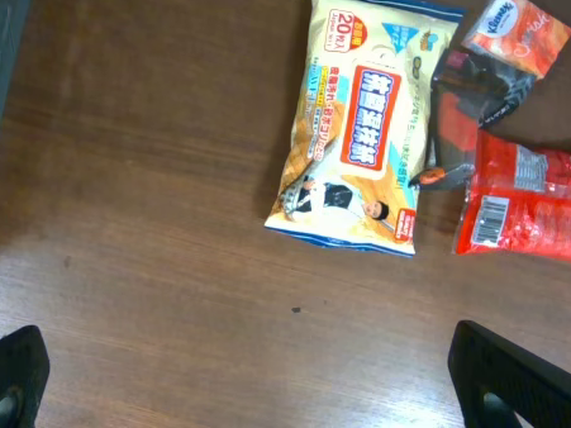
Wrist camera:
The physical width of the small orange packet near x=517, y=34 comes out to 7.4 centimetres.
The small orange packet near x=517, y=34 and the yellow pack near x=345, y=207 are 21.7 centimetres apart.
